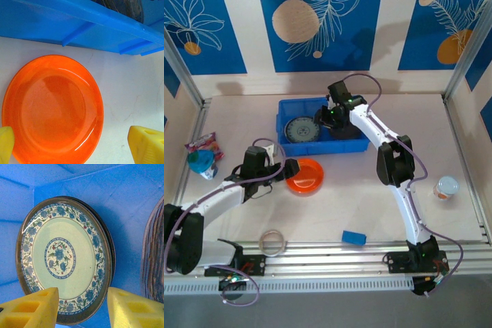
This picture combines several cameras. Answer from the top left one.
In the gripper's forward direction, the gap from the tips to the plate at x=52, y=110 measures 77 mm.
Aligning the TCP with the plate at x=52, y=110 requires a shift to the left.
